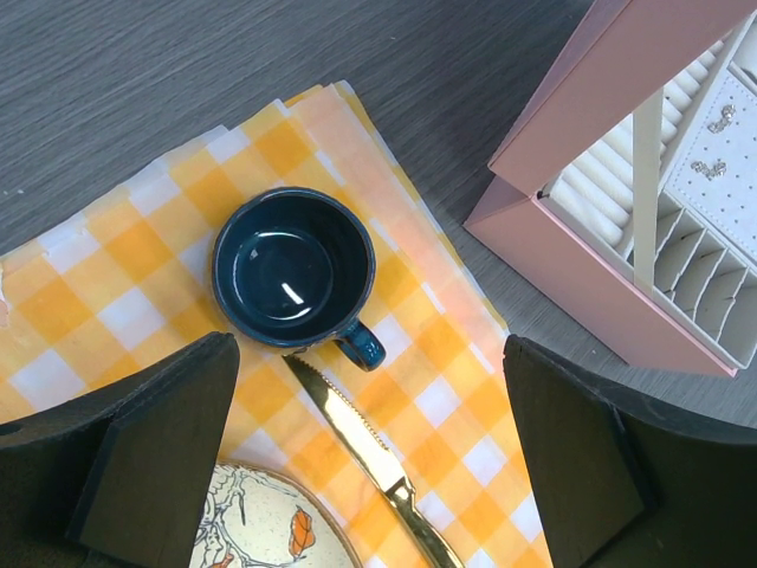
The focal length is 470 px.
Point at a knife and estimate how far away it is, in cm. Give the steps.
Location: (382, 466)
Edges: (363, 469), (390, 450)
Span in the image = sqrt((390 - 363)^2 + (469 - 450)^2) = 33 px
Actual span: about 2.0 cm
Depth = focal length * actual span / span in the image = 470 * 2.0 / 33 = 28.5 cm
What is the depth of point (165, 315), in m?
0.251
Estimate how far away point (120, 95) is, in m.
0.256
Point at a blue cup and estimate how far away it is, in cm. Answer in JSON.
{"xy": [292, 255], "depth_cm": 27.1}
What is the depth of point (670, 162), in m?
0.273
